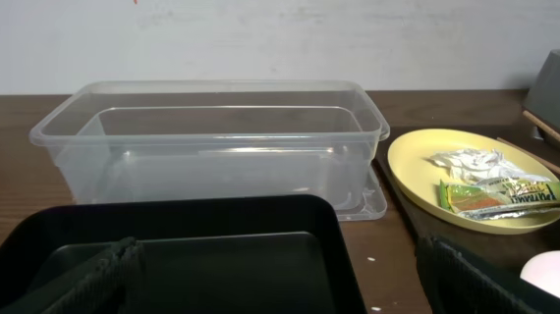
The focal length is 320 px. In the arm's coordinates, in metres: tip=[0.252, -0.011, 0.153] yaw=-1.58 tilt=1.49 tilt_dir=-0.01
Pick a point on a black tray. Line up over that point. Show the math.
Black tray: at (247, 255)
Where the gripper would land: below the picture
Offset right in the picture ≈ -0.022 m
Offset up in the picture ≈ 0.131 m
Picture right, in the arm's axes = (cos(yaw), sin(yaw)) = (cos(-1.58), sin(-1.58)) = (-0.009, -1.000)
Picture up, in the arm's axes = (-sin(yaw), cos(yaw)) = (1.000, -0.009)
Move = offset right × picture right + offset up × picture up = -0.022 × (-0.009, -1.000) + 0.131 × (1.000, -0.009) = (0.131, 0.021) m
New position = tip + move = (0.252, -0.011) + (0.131, 0.021) = (0.383, 0.010) m
Distance to move = √(0.131² + 0.021²) = 0.133 m
Lined up already (within 0.02 m)? 0.133 ≥ 0.02, so no
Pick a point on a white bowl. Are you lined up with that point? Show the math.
White bowl: at (556, 271)
Where the gripper would land: below the picture
Offset right in the picture ≈ 0.213 m
Offset up in the picture ≈ 0.089 m
Picture right, in the arm's axes = (cos(yaw), sin(yaw)) = (cos(-1.58), sin(-1.58)) = (-0.009, -1.000)
Picture up, in the arm's axes = (-sin(yaw), cos(yaw)) = (1.000, -0.009)
Move = offset right × picture right + offset up × picture up = 0.213 × (-0.009, -1.000) + 0.089 × (1.000, -0.009) = (0.087, -0.214) m
New position = tip + move = (0.252, -0.011) + (0.087, -0.214) = (0.339, -0.225) m
Distance to move = √(0.087² + (-0.214)²) = 0.231 m
Lined up (within 0.02 m)? 0.231 ≥ 0.02, so no
